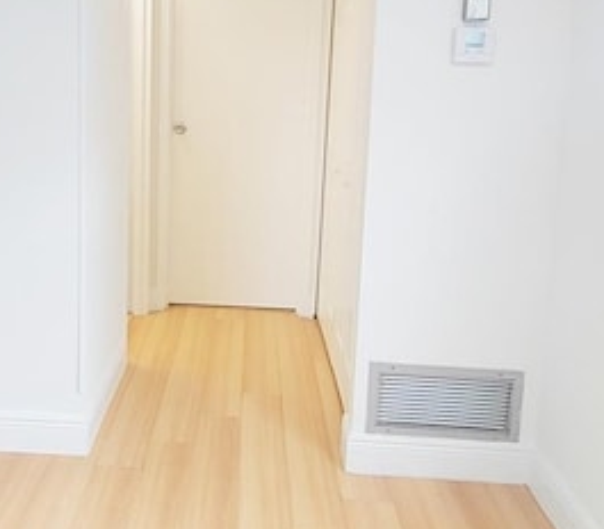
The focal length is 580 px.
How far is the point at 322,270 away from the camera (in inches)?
128

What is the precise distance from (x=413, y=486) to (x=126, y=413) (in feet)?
3.68

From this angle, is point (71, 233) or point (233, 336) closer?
point (71, 233)

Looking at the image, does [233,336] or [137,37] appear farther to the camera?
[233,336]

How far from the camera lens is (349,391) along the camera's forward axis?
7.10 ft

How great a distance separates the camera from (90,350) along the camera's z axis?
84.1 inches

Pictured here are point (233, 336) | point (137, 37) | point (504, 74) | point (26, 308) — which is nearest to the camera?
point (504, 74)

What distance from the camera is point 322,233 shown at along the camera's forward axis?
3.24 m

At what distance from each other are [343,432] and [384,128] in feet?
3.62

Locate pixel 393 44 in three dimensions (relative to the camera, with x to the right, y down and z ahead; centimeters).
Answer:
(29, -70, 171)

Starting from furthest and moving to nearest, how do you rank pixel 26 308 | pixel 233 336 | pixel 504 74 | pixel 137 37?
pixel 233 336 → pixel 137 37 → pixel 26 308 → pixel 504 74

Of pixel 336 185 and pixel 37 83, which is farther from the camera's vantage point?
pixel 336 185

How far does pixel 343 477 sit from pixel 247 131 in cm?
188

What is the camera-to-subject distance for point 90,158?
6.46 ft

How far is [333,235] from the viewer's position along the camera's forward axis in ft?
9.32

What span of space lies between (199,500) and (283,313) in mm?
1618

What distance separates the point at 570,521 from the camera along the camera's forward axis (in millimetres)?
1792

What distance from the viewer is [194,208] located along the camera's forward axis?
3.34 metres

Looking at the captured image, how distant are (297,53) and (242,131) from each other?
529 millimetres

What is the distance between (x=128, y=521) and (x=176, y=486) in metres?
0.19

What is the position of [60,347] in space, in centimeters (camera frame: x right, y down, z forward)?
(-83, 25, 208)

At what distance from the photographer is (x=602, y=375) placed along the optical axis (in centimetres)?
163

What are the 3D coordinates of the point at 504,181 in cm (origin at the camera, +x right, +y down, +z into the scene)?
(65, -29, 182)
